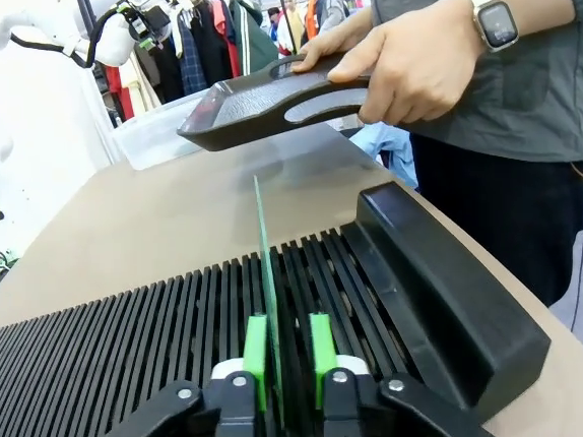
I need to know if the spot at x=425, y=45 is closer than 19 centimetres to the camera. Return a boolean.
False
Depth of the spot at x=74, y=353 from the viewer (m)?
0.216 metres
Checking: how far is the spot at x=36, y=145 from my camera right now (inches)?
65.5 inches
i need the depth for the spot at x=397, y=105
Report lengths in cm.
28.4 centimetres
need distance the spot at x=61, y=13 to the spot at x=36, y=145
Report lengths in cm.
128.1 centimetres
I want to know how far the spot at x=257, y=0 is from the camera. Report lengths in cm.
181.1 centimetres
